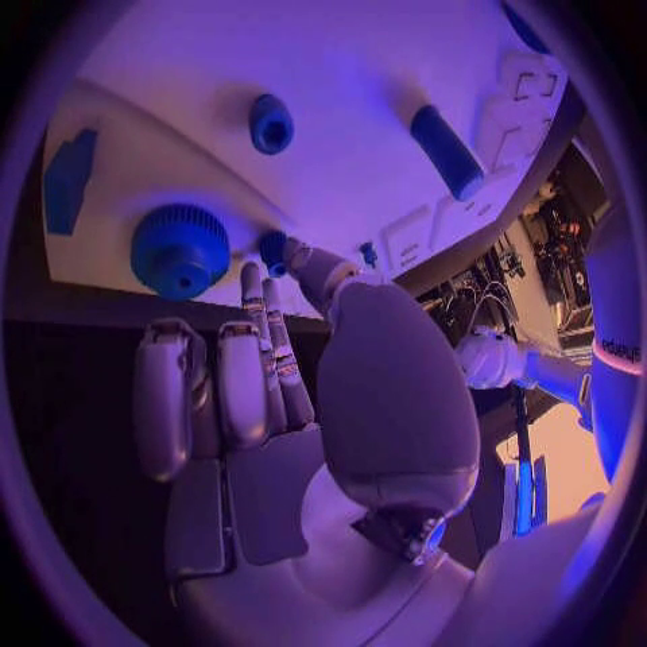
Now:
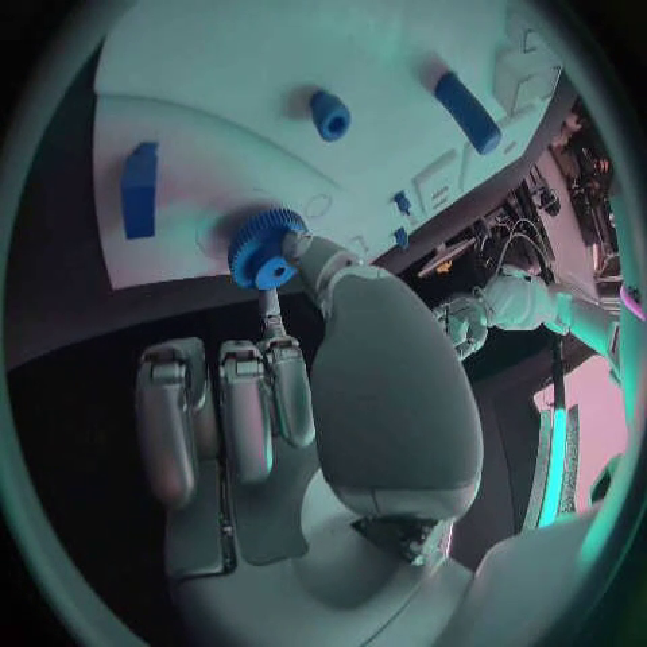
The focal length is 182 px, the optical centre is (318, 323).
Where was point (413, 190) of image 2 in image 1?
[381, 243]
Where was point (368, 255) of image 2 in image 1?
hidden
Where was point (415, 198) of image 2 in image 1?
[383, 252]
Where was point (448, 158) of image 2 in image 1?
[419, 213]
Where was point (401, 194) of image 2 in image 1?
[368, 245]
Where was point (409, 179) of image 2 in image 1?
[377, 230]
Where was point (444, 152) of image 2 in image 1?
[415, 207]
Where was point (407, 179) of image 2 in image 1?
[375, 230]
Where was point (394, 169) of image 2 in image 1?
[360, 214]
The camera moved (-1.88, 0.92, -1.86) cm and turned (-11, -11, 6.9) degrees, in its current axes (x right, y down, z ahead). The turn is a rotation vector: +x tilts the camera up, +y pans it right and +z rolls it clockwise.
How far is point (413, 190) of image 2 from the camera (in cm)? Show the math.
In image 1: (381, 243)
Lens distortion: too large to triangulate
Depth by eye ≈ 16.9 cm
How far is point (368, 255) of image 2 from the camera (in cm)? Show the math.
In image 1: hidden, so can't triangulate
Depth by eye ≈ 31.5 cm
